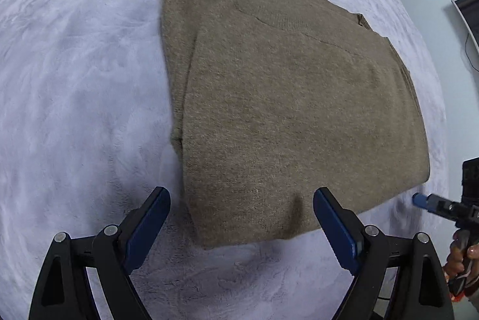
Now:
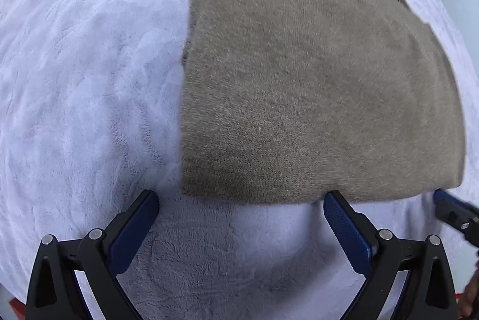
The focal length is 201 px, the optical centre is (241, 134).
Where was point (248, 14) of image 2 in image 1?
[227, 87]
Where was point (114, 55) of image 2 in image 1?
[107, 140]
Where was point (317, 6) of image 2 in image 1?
[284, 60]
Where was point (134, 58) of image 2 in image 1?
[130, 144]
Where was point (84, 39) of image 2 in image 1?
[70, 121]
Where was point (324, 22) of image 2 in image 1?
[292, 78]
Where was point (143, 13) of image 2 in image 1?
[125, 90]
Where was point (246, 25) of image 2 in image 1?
[226, 100]
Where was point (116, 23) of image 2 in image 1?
[100, 102]
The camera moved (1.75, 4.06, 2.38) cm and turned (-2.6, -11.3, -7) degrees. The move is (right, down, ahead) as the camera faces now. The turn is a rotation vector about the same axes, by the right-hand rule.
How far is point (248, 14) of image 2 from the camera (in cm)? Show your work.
In image 1: (227, 87)
Lens distortion: too large to triangulate
Depth by eye ≈ 11.8 cm
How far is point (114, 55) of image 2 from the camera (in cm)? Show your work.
In image 1: (107, 140)
Lens distortion: too large to triangulate
Depth by eye ≈ 10.2 cm
